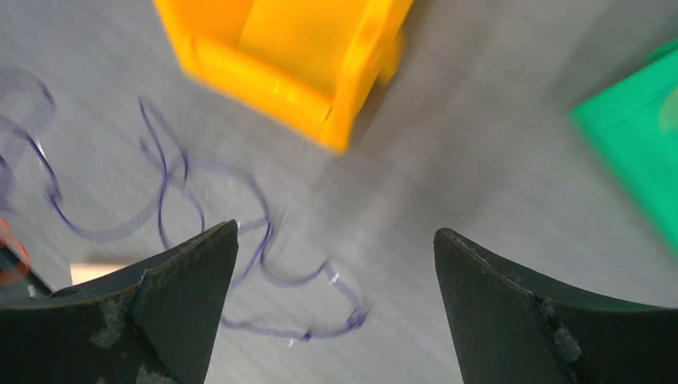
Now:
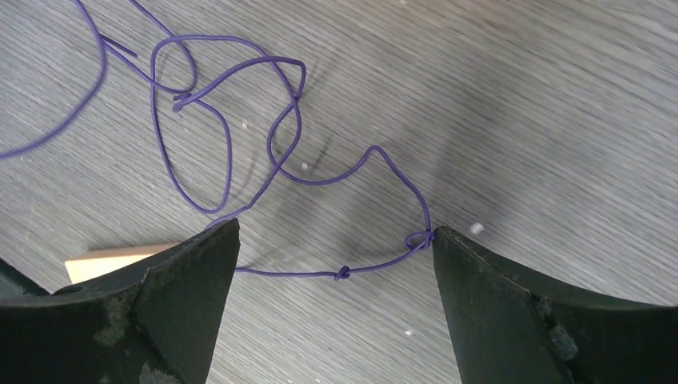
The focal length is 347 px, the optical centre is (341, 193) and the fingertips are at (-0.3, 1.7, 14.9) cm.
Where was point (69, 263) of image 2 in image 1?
[73, 267]
